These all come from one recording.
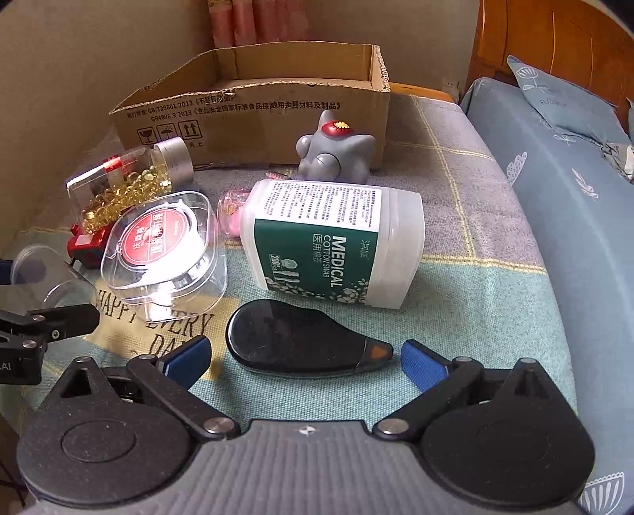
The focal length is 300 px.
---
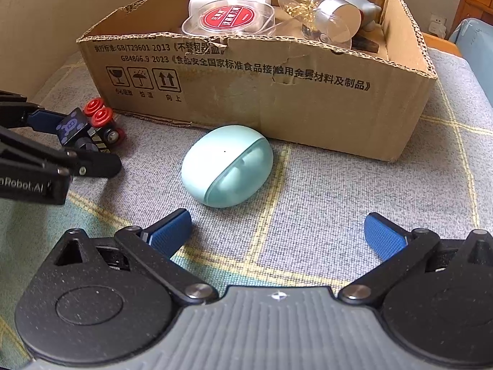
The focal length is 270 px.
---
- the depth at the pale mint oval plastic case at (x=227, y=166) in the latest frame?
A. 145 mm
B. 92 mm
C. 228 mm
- A. 145 mm
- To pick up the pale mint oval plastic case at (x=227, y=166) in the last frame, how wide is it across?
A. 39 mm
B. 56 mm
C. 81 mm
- B. 56 mm
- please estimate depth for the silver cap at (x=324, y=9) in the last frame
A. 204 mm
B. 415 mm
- A. 204 mm
